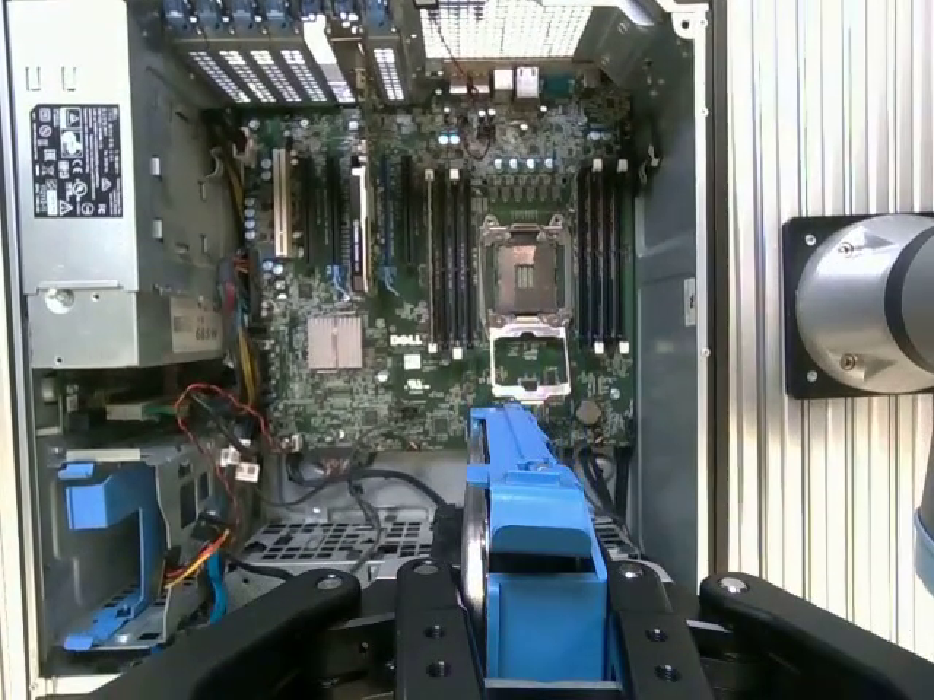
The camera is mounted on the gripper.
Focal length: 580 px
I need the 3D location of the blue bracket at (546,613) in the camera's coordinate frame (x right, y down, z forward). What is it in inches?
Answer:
(0.6, 1.8, 4.0)
